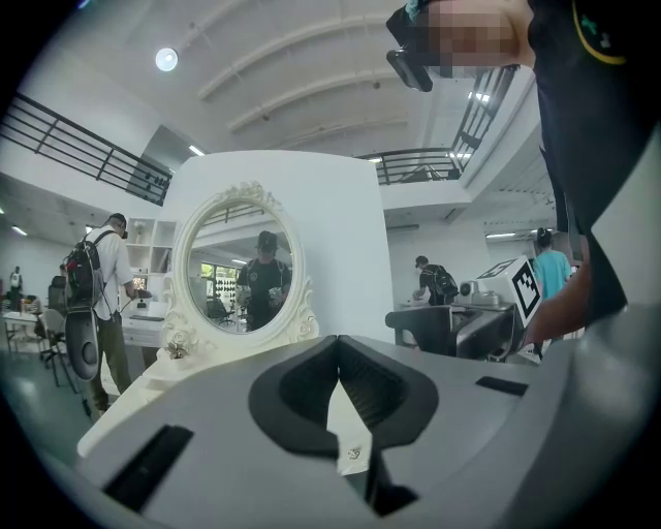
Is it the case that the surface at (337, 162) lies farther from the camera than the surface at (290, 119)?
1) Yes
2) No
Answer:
2
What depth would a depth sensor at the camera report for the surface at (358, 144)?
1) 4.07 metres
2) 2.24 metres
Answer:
1
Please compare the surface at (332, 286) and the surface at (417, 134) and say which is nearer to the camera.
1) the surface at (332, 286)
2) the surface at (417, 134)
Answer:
1
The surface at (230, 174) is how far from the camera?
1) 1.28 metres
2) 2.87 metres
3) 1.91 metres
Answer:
1
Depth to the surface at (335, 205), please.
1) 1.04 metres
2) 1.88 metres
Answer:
1
